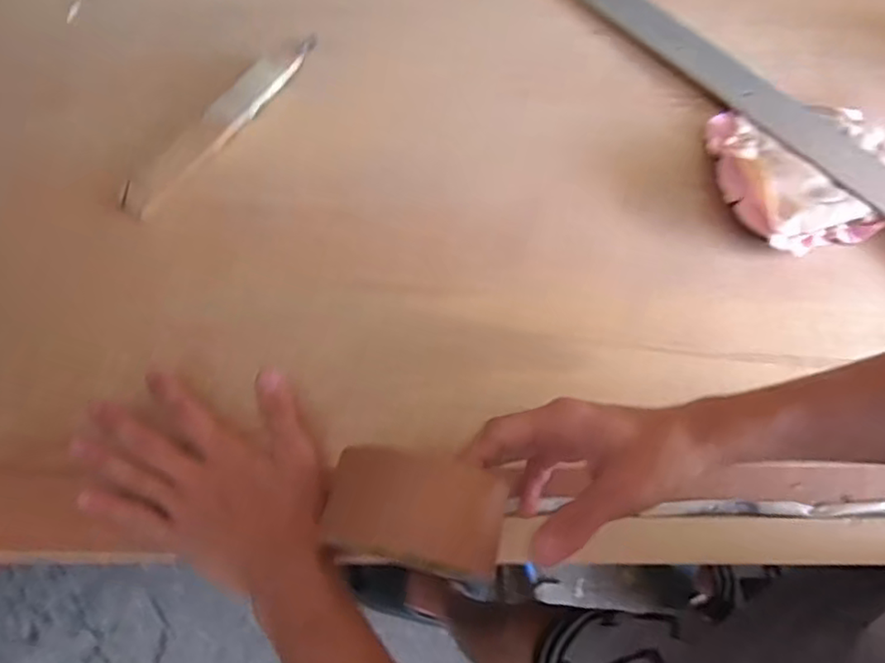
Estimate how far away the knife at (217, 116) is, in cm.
47.8
